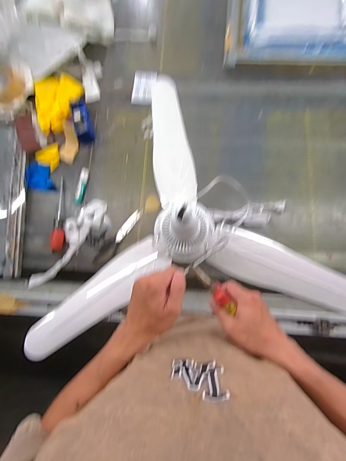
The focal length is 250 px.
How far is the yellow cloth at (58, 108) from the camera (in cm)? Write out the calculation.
Edge pixels: (59, 75), (59, 133)
True span ≈ 19.2 cm
Span in the image = 133 - 75 = 58 px
Distance from the camera = focal length × true span / span in the image = 250 × 19.2 / 58 = 82.8 cm
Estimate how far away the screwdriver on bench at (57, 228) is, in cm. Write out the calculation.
Edge pixels: (61, 177), (61, 251)
True span ≈ 22.3 cm
Span in the image = 251 - 177 = 74 px
Distance from the camera = focal length × true span / span in the image = 250 × 22.3 / 74 = 75.3 cm
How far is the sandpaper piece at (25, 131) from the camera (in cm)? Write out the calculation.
Edge pixels: (20, 114), (32, 153)
True span ≈ 12.9 cm
Span in the image = √((32 - 20)² + (153 - 114)²) = 41 px
Distance from the camera = focal length × true span / span in the image = 250 × 12.9 / 41 = 78.7 cm
